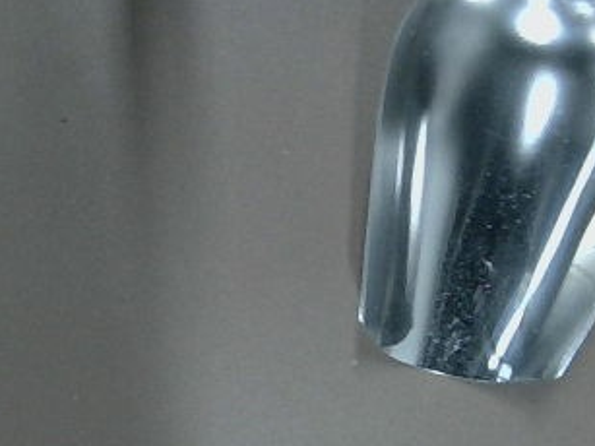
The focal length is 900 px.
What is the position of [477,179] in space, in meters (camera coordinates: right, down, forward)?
(0.057, -0.014, 0.290)

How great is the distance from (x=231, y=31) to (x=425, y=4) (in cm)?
6.6

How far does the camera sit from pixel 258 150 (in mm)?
310

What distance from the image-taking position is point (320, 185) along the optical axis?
0.311 m

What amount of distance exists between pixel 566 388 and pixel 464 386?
1.41 inches

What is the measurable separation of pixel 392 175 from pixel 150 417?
0.118 meters

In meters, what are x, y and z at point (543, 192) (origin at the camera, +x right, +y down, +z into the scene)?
(0.078, -0.009, 0.289)

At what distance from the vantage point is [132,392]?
1.013 ft

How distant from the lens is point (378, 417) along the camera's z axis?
0.312 m

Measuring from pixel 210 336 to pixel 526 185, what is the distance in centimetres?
11.7

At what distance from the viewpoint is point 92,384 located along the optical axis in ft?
1.011

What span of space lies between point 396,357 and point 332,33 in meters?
0.113

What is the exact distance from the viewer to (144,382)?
0.309m

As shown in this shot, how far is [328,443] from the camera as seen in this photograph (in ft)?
1.022

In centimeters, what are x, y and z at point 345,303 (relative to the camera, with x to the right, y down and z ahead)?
(1.7, 2.8, 31.1)

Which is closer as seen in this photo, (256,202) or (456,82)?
(456,82)

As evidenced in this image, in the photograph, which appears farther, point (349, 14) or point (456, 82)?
point (349, 14)

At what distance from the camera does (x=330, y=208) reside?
1.020ft

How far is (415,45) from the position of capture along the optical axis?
290 mm

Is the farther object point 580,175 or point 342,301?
point 342,301

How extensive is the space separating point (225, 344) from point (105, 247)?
0.054 meters
